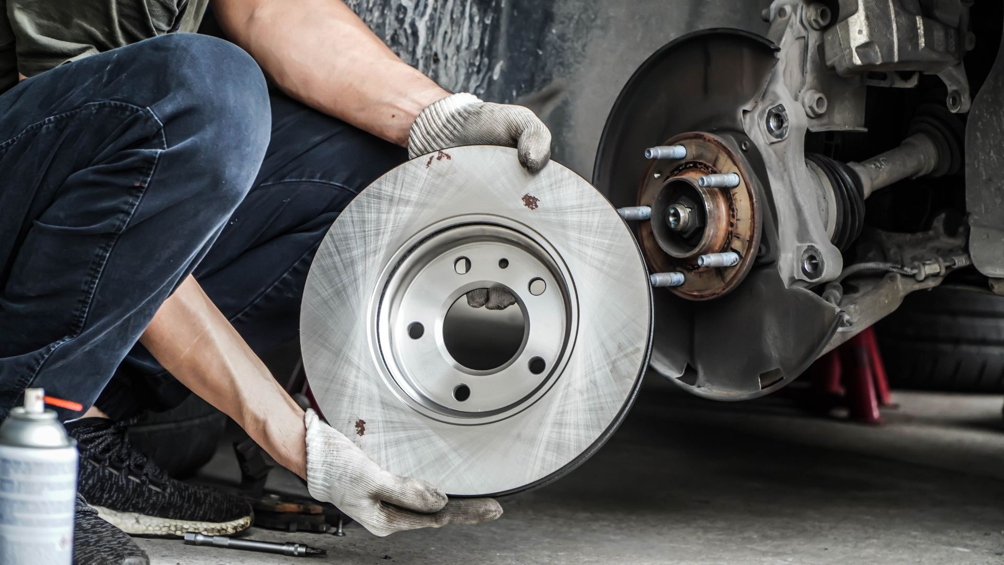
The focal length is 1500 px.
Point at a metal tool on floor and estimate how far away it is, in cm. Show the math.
Location: (253, 545)
Edges: (185, 538), (326, 553)
Apparent size = sqrt((326 - 185)^2 + (553 - 538)^2) = 142 px
Real size ≈ 12.7 cm
Distance from the camera = focal length * real size / apparent size = 1500 * 12.7 / 142 = 134.2 cm
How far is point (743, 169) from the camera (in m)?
1.444
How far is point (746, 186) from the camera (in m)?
1.446
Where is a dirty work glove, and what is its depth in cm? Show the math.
Location: (379, 488)
Edges: (307, 456), (494, 519)
Apparent size = sqrt((494 - 307)^2 + (519 - 456)^2) = 197 px
Real size ≈ 16.5 cm
Distance from the camera = focal length * real size / apparent size = 1500 * 16.5 / 197 = 125.6 cm
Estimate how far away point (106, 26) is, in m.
1.328
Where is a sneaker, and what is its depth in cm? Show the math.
Location: (147, 488)
Edges: (66, 430), (235, 533)
Apparent size = sqrt((235 - 66)^2 + (533 - 430)^2) = 198 px
Real size ≈ 18.4 cm
Distance from the camera = focal length * real size / apparent size = 1500 * 18.4 / 198 = 139.4 cm
